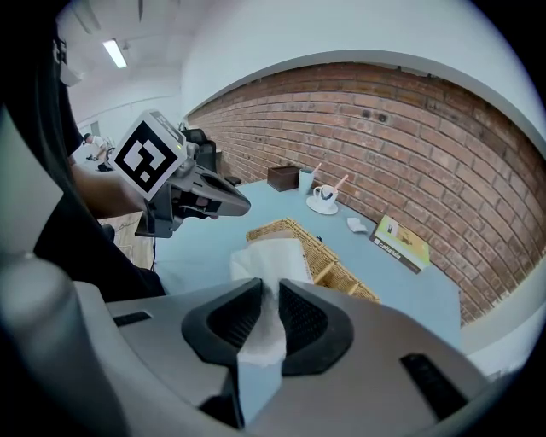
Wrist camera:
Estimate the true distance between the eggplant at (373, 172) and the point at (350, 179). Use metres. I can't spot any eggplant.
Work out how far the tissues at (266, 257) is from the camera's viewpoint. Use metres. 0.115 metres.
